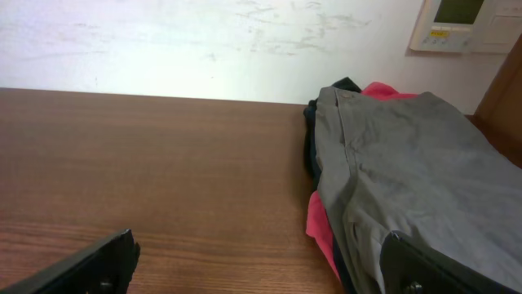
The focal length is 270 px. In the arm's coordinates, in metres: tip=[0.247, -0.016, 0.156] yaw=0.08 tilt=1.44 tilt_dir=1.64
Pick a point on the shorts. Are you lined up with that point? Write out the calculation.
Shorts: pixel (408, 171)
Going straight down, the gripper lands: below the picture
Gap right in the picture ≈ 0.174 m
Gap up in the picture ≈ 0.178 m
Picture right, in the arm's axes = (cos(yaw), sin(yaw)) = (cos(0.08), sin(0.08)) = (0.997, 0.080)
Picture up, in the arm's axes = (-sin(yaw), cos(yaw)) = (-0.080, 0.997)
Move = gap right × picture right + gap up × picture up = 0.174 × (0.997, 0.080) + 0.178 × (-0.080, 0.997) = (0.159, 0.191) m
Goal = tip + move = (0.247, -0.016) + (0.159, 0.191) = (0.406, 0.175) m
Length of the move = √(0.159² + 0.191²) = 0.249 m
Lined up (within 0.02 m)? 0.249 ≥ 0.02, so no
